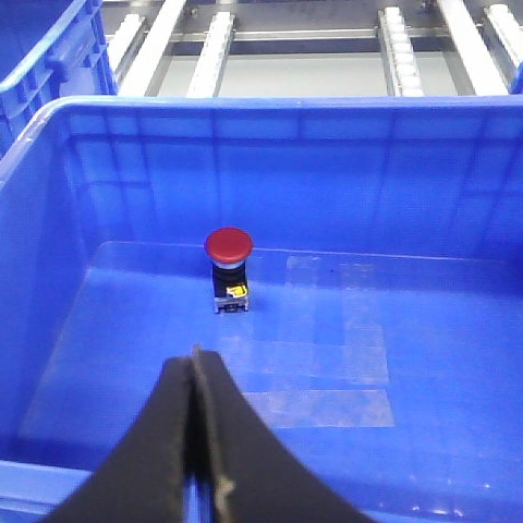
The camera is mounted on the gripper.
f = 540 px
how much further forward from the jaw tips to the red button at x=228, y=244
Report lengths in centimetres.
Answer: The red button at x=228, y=244 lies ahead of the gripper tips, along the gripper axis, by 31.2 cm.
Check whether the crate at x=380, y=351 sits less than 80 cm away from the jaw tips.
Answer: Yes.
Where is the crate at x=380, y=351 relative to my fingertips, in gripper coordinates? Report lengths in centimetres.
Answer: In the gripper frame, the offset from the fingertips to the crate at x=380, y=351 is 15.5 cm right, 16.0 cm down and 28.4 cm forward.
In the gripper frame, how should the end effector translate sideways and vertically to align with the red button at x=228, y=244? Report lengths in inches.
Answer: The in-plane displacement from the gripper axis to the red button at x=228, y=244 amounts to 1.2 in right and 3.1 in down.
